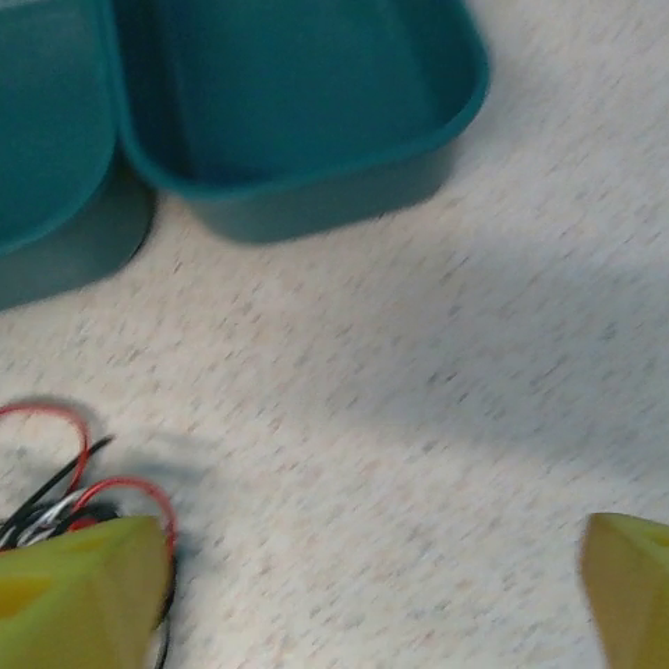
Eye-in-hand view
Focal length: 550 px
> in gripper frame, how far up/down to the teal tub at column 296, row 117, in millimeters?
up by 49
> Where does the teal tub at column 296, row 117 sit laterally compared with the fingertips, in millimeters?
left by 41
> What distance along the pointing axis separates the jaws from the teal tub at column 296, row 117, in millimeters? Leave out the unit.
262
